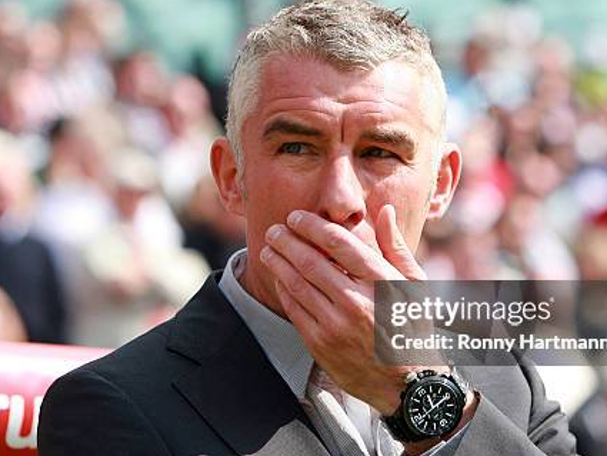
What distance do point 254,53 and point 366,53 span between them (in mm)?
248

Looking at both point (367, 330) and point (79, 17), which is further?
point (79, 17)

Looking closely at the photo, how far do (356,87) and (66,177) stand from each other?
32.5 feet

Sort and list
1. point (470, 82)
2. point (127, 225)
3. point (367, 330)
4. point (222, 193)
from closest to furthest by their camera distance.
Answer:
point (367, 330), point (222, 193), point (127, 225), point (470, 82)

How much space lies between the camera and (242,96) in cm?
566

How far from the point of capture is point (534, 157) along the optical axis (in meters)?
20.6

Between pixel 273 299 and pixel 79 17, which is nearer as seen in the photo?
pixel 273 299

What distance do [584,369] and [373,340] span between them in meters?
9.68

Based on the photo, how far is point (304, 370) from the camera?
5.52 meters

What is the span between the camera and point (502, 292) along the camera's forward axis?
6259mm

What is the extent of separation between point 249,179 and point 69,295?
878cm

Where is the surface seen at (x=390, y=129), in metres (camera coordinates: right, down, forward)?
(0.14, -0.16, 5.43)

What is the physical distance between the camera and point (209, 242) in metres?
16.4

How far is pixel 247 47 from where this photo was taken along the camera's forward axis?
5715 mm

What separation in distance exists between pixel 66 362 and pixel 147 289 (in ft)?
29.3

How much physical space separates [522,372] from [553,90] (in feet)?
55.8

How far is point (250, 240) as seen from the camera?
220 inches

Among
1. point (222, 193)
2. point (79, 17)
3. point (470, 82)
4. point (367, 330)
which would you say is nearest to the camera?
point (367, 330)

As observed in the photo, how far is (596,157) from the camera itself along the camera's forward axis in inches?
848

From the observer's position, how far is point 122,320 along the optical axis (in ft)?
47.9

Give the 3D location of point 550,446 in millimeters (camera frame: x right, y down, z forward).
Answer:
(436, 386, 5790)

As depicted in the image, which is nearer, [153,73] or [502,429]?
[502,429]

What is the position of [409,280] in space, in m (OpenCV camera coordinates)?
(0.16, 0.08, 5.06)
